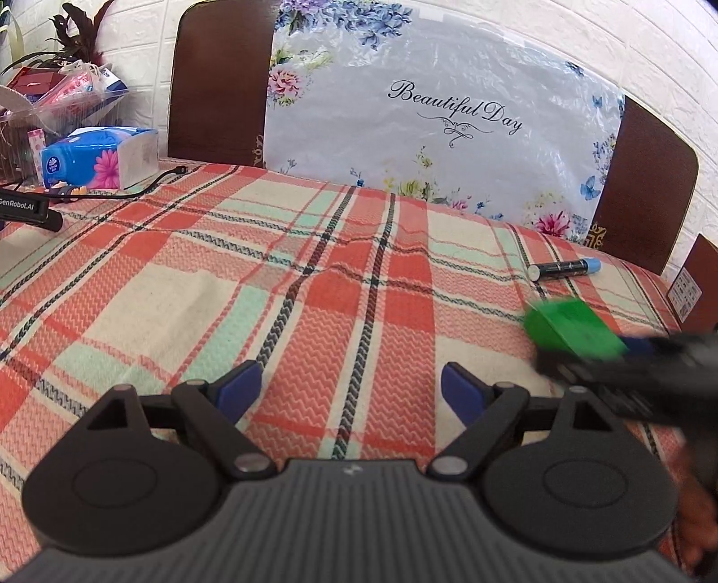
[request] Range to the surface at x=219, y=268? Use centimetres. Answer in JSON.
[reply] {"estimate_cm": 21.0}
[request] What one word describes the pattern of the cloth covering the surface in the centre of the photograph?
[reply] Plaid
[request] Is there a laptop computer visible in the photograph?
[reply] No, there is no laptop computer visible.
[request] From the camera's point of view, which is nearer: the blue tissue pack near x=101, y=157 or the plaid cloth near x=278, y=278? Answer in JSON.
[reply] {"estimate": "plaid cloth"}
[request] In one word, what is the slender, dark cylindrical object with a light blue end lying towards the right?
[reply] Marker
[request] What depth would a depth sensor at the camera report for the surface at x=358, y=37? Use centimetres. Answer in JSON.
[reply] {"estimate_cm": 31.8}
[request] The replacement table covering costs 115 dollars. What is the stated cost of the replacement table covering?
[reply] 115 dollars
